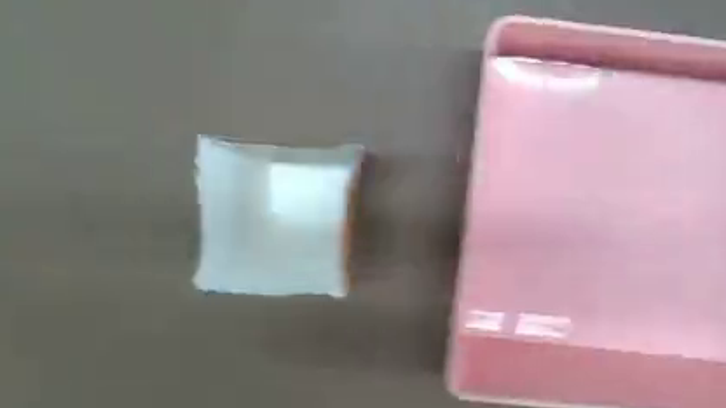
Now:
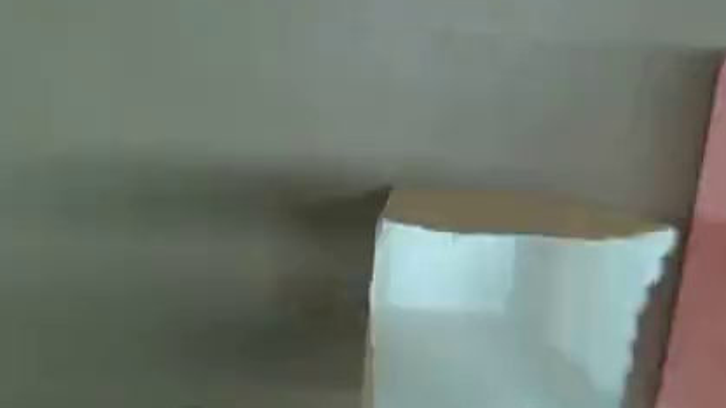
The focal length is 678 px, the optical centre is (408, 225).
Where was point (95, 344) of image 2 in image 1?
[82, 242]
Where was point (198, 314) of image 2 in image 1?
[146, 223]
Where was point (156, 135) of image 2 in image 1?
[119, 107]
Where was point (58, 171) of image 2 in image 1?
[60, 130]
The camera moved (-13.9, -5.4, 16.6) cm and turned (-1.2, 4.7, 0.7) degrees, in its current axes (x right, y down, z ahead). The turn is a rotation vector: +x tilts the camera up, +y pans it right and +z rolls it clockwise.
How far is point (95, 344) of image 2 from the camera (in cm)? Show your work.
In image 1: (82, 242)
Lens distortion: small
Without the rotation = (82, 242) rotated by (1.2, -4.7, -0.7) degrees = (11, 233)
Shift in y = 233 - 344 = -111 px
Pixels from centre = 233 - 225 = 8 px
Depth = (focal length · move down - pixels from centre · move ahead) / shift = (678 · (-5.4) - 8 · 16.6) / (-111) = (-3661.2 - 132.8) / (-111) = -3794 / (-111) = 34.2 cm
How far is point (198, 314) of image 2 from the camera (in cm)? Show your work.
In image 1: (146, 223)
Lens distortion: small
Without the rotation = (146, 223) rotated by (1.2, -4.7, -0.7) degrees = (80, 212)
Shift in x = 80 - 198 = -118 px
Pixels from centre = 80 - 408 = -328 px
Depth = (focal length · move right - pixels from centre · move ahead) / shift = (678 · (-13.9) - (-328) · 16.6) / (-118) = (-9424.2 - (-5444.8)) / (-118) = -3979.4 / (-118) = 33.7 cm
